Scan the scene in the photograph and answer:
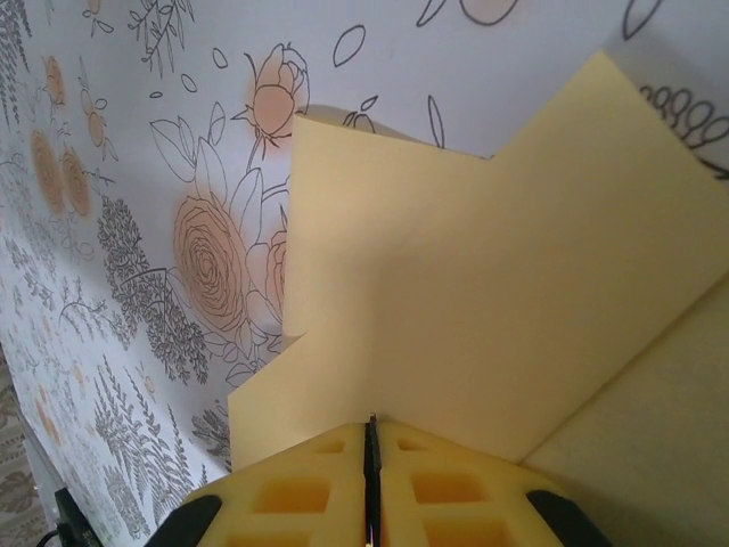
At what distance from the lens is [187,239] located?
0.130 metres

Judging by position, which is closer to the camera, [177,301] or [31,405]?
[177,301]

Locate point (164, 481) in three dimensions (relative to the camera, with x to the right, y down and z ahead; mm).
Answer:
(-96, 98, 208)

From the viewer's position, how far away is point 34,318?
1.074 ft

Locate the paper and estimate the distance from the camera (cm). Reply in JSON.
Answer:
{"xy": [478, 285], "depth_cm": 6.8}

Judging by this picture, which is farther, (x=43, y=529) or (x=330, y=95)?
(x=43, y=529)

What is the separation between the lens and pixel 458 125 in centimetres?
6.4

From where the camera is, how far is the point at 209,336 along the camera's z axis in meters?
0.136

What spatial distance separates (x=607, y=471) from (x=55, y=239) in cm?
26.5

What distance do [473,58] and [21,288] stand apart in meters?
0.397

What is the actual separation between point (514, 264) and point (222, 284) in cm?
8.5

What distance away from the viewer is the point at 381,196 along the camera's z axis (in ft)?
0.250

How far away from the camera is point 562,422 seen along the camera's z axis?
0.212 ft

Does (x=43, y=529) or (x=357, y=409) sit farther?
(x=43, y=529)

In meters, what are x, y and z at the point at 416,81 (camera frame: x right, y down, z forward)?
(0.007, -0.029, 0.067)

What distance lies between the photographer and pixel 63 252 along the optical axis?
0.227m

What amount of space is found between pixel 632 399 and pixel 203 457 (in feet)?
0.505

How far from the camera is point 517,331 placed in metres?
0.065
